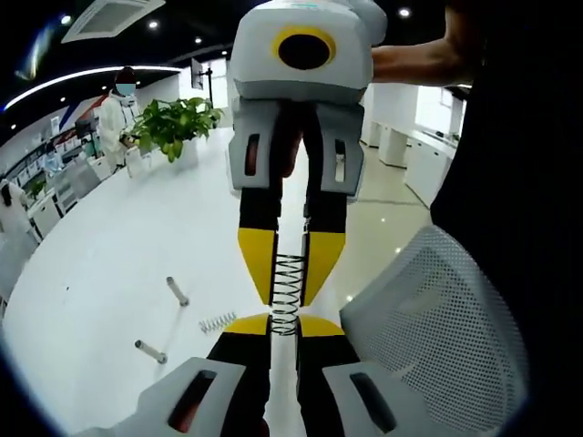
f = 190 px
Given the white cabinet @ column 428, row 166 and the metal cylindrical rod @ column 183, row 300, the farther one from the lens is the white cabinet.
